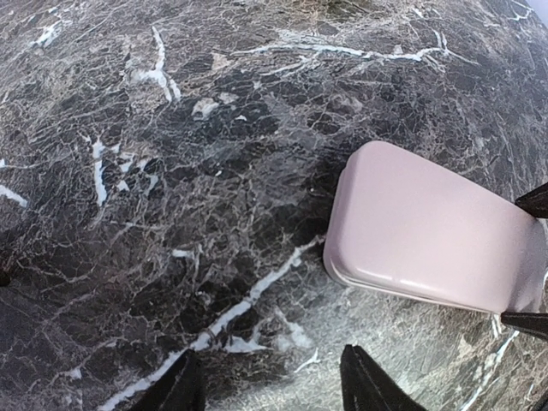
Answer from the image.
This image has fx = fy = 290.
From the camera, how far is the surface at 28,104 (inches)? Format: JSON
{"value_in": 5.8}
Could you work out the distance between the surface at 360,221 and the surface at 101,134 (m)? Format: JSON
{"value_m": 0.148}
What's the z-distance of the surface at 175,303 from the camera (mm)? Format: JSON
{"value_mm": 136}
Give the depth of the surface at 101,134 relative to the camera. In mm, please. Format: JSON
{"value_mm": 150}
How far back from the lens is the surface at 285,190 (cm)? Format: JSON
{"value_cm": 15.6}
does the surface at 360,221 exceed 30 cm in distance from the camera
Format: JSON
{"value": false}
